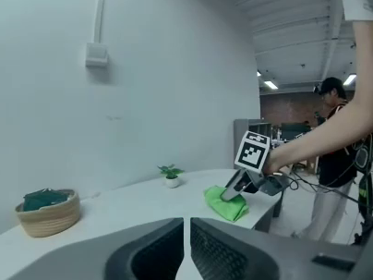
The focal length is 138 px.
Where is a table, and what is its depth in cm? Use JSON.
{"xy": [128, 202], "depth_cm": 48.4}
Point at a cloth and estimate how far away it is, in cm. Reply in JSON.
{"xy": [224, 202], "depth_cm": 38.6}
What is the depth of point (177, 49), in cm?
75.4
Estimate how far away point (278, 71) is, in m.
3.450
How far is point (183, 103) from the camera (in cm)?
81.8
